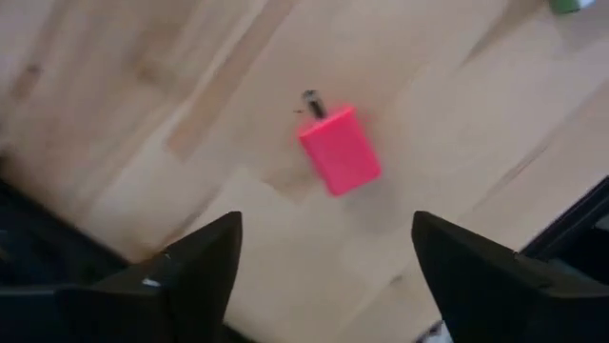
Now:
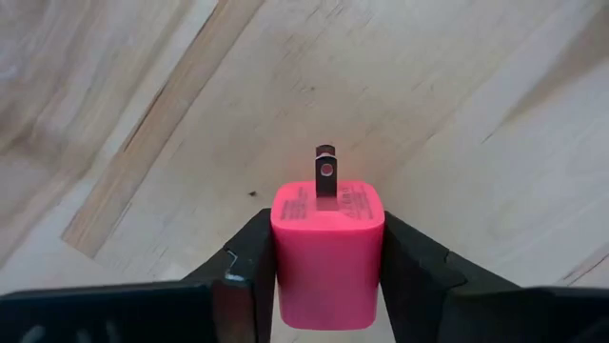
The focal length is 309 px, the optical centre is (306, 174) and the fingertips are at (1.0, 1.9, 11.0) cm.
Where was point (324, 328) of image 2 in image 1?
[354, 184]
